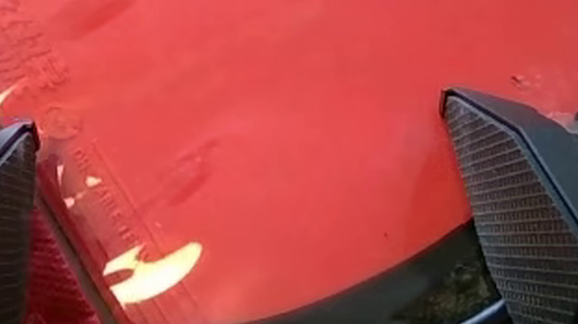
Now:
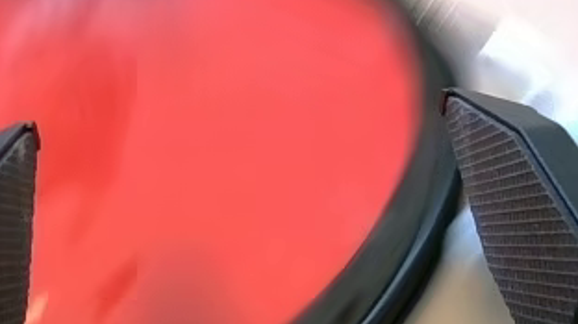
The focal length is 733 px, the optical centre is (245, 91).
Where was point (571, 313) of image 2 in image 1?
on the gripper
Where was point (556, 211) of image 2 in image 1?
on the gripper
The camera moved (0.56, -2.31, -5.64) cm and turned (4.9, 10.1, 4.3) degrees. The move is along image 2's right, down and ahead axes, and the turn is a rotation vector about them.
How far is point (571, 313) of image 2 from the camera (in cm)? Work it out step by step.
Same point in image 1: it moves with the camera, so can't triangulate
Depth ≈ 8.5 cm
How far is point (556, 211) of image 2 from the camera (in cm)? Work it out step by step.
Same point in image 1: it moves with the camera, so can't triangulate
Depth ≈ 8.8 cm
